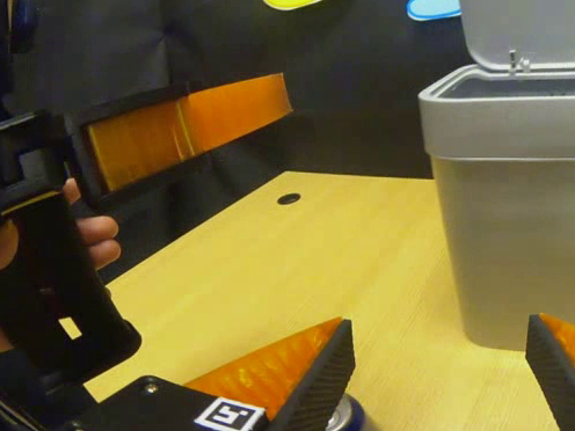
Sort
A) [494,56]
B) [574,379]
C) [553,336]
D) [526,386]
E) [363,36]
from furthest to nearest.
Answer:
[363,36]
[494,56]
[526,386]
[553,336]
[574,379]

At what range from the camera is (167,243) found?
1182 millimetres

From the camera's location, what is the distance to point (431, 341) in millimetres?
350

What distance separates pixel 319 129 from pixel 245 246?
341 millimetres

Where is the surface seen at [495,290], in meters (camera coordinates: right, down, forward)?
(0.174, 0.080, 0.281)

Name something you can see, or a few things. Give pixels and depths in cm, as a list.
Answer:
- grey garbage bin (557, 226): 21.2 cm

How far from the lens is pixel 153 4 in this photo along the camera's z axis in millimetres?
923

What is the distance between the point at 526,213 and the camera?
222 mm

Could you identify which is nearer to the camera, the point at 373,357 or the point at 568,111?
the point at 568,111

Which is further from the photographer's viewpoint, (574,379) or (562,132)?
(562,132)

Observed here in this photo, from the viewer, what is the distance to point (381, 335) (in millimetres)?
383

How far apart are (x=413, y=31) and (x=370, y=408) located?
632 mm

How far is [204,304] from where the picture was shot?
54.5cm

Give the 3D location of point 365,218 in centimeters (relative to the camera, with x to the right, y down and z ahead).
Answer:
(13.7, 0.6, 64.0)

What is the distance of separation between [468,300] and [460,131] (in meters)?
0.187

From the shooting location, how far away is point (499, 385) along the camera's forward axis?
268 millimetres

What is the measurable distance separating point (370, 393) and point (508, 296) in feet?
0.562

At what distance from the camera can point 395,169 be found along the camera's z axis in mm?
735
